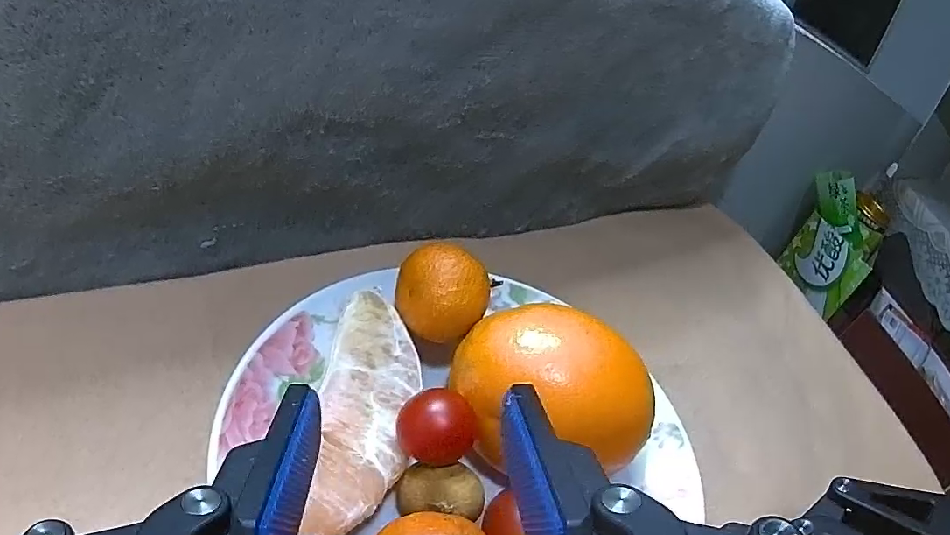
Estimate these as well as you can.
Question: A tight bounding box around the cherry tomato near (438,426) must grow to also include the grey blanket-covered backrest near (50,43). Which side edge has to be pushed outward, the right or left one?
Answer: Left

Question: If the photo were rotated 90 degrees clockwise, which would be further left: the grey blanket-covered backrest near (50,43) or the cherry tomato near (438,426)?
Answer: The cherry tomato

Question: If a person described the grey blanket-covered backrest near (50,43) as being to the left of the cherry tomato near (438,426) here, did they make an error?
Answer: No

